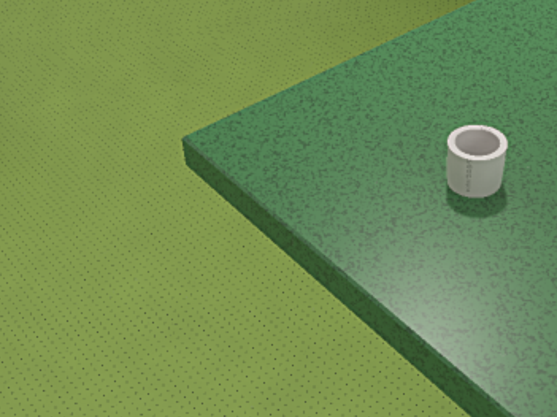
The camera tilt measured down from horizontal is 41 degrees.
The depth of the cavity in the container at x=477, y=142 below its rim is 3 centimeters.
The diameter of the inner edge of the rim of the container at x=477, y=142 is 3 centimeters.
